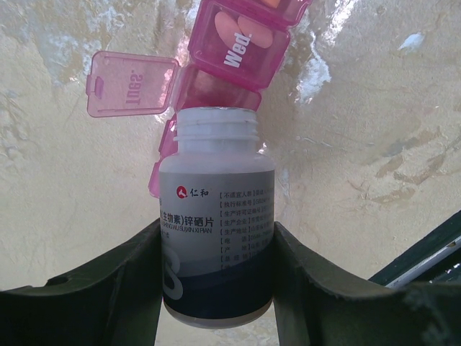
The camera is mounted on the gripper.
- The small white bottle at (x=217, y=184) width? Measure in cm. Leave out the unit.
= 4.7
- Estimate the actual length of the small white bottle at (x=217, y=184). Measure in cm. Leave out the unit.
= 8.5
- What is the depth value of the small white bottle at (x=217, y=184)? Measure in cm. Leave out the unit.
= 10.3
